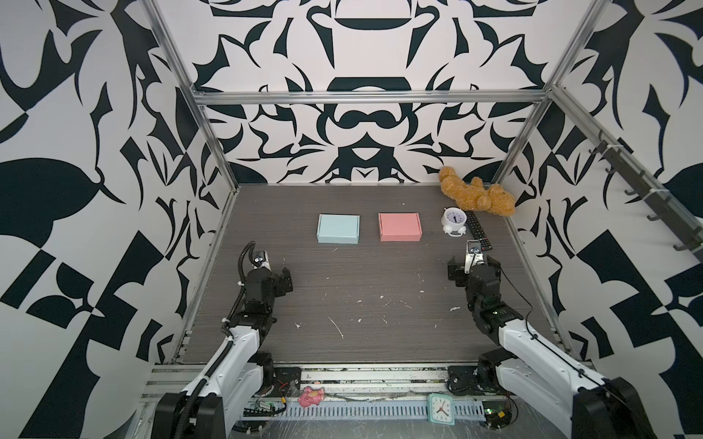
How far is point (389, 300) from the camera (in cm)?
91.2
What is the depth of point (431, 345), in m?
0.821
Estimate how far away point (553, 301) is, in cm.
94.9
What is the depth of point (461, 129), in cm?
108.0
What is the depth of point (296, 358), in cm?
79.8
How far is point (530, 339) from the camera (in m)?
0.550
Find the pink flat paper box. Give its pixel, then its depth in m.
(393, 227), 1.048 m
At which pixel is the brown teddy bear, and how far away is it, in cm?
(473, 195), 108.7 cm
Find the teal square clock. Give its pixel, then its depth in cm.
(441, 405), 70.2 cm
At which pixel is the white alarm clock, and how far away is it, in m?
(454, 219), 1.093 m
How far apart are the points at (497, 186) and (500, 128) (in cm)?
22.5
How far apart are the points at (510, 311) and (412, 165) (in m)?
0.740
